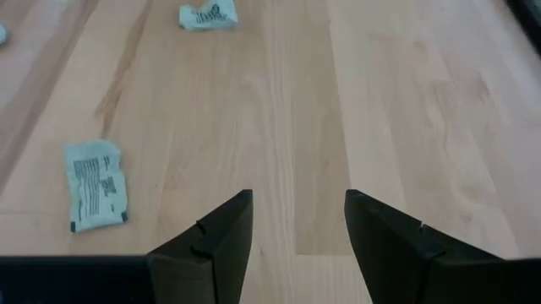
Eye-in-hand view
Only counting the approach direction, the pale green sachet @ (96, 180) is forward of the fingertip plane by 6.5 centimeters.
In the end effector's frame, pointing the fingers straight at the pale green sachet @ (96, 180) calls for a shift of 12.7 centimeters left and 2.4 centimeters down.
